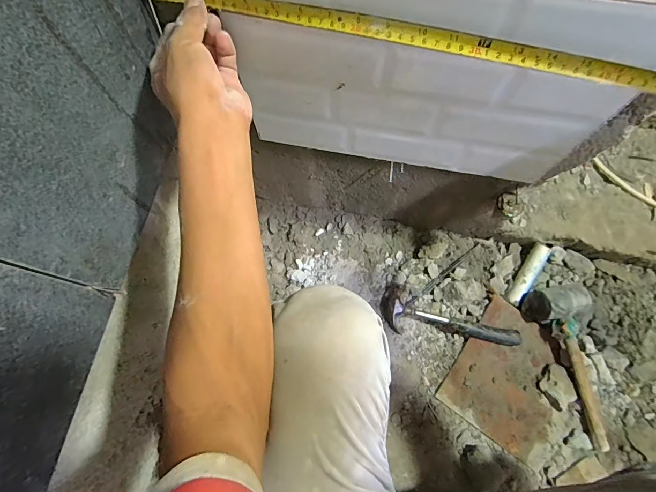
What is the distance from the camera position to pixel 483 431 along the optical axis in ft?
2.125

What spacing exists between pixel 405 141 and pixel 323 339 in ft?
0.978

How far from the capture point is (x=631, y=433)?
0.651 metres

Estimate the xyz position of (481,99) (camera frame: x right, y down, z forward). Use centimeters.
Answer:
(16.1, -15.4, 35.8)

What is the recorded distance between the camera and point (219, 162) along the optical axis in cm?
27.0

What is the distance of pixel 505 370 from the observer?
0.678 meters

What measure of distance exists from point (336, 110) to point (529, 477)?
733 millimetres

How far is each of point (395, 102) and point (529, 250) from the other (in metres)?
0.509

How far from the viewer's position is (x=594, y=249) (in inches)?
27.17

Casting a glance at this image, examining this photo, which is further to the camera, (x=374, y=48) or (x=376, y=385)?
(x=374, y=48)

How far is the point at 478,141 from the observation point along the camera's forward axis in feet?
1.391

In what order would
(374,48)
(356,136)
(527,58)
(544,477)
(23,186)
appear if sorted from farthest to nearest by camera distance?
(544,477) > (356,136) > (374,48) > (527,58) > (23,186)

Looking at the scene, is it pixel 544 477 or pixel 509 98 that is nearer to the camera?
pixel 509 98

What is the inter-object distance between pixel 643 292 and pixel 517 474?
461mm

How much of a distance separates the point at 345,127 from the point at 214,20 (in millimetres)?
191

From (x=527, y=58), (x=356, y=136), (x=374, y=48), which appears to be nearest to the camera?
(x=527, y=58)

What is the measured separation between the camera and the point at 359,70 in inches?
13.92

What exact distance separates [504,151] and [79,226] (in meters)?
0.470

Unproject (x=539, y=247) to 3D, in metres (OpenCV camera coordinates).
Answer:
(0.438, 0.003, 0.706)

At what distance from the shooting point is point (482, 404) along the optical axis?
65.6 centimetres

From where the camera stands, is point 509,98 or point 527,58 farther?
point 509,98

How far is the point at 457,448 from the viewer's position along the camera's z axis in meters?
0.641

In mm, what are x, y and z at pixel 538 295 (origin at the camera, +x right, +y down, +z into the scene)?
(419, 99, 678)
